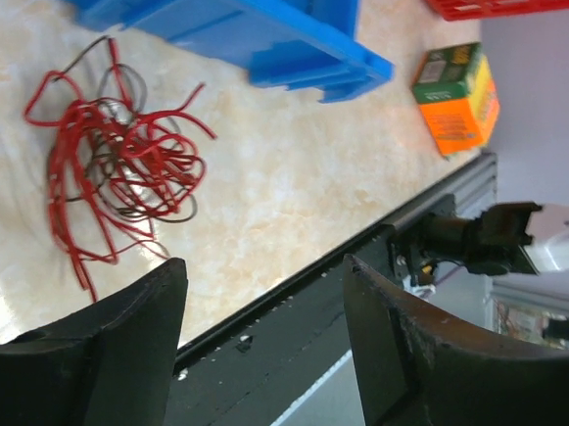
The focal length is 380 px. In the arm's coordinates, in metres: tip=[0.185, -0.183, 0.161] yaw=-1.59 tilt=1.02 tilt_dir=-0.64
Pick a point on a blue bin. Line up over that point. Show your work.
Blue bin: at (285, 30)
Spot straight below the gripper: (116, 229)
Error right in the image ≈ 0.054 m
Error up in the image ≈ 0.112 m
Image right, in the arm's axes = (cos(yaw), sin(yaw)) = (cos(-1.59), sin(-1.59)) = (-0.019, -1.000)
Image up, in the arm's axes = (-sin(yaw), cos(yaw)) = (1.000, -0.019)
Move = error right · image right + error up · image up = 0.054 · (-0.019, -1.000) + 0.112 · (1.000, -0.019) = (0.111, -0.056) m
New position = tip + move = (0.185, -0.183) + (0.111, -0.056) = (0.296, -0.239) m
Distance to move = √(0.111² + (-0.056)²) = 0.124 m
Lined up already (within 0.02 m)? 0.124 ≥ 0.02, so no
